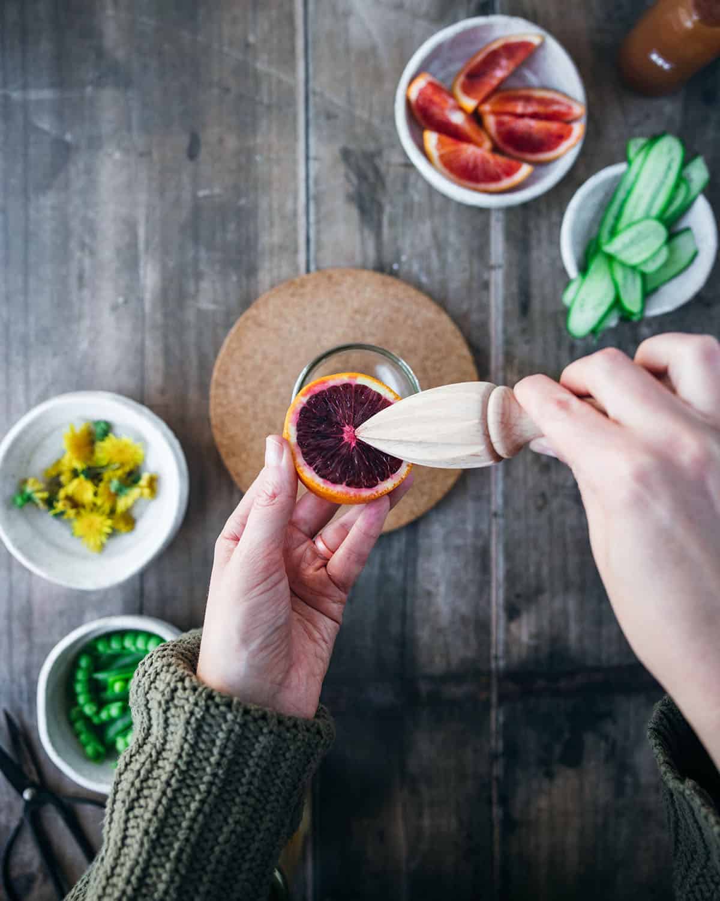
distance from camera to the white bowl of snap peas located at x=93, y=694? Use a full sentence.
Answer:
The camera sees the white bowl of snap peas located at x=93, y=694 at a depth of 0.609 m.
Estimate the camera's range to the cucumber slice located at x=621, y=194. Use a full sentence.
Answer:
By my estimate, the cucumber slice located at x=621, y=194 is 0.601 m from the camera.
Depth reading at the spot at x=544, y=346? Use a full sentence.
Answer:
The spot at x=544, y=346 lies at roughly 0.641 m from the camera.
